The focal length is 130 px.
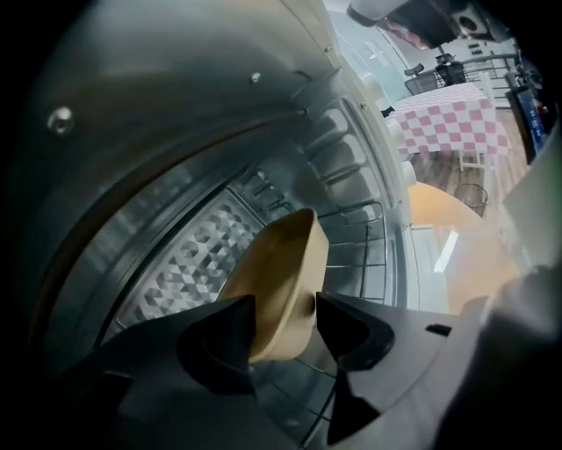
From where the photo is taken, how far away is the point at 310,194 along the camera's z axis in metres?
0.189

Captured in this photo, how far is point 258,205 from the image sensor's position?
25.2 centimetres

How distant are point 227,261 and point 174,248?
0.088 meters

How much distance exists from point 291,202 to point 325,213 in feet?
0.186

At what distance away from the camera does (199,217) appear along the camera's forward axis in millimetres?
197

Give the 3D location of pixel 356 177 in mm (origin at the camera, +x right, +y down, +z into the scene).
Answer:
(86, -58, 140)

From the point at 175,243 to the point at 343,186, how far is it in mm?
248

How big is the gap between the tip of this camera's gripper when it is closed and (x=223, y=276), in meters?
0.145

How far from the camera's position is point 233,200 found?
0.799 feet

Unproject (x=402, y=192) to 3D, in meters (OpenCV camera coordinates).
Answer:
(0.144, -0.041, 0.126)

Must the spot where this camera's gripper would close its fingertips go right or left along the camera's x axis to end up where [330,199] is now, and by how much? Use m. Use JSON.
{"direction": "right", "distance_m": 0.059}

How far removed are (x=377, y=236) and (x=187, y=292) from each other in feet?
0.984

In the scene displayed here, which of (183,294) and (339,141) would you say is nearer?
(339,141)

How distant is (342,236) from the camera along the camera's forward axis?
21.3 cm

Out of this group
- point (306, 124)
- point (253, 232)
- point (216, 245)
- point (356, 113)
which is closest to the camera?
point (356, 113)

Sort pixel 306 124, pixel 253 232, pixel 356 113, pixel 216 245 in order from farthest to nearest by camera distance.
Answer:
pixel 253 232, pixel 216 245, pixel 306 124, pixel 356 113

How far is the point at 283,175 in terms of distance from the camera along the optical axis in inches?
7.26

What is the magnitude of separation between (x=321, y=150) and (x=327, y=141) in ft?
0.041

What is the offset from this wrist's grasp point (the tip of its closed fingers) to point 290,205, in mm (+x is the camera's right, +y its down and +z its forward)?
(4, -89, 112)

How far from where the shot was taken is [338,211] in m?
0.187

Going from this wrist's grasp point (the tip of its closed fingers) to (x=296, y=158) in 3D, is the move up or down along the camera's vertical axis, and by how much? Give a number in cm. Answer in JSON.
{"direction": "up", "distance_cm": 13.9}

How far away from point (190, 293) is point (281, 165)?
229 millimetres

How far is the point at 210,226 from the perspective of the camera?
0.675ft

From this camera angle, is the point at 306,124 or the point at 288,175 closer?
the point at 306,124

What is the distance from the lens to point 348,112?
0.313 feet

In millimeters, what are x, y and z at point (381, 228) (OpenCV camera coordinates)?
(146, 4, 171)

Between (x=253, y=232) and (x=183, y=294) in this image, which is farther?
(x=253, y=232)
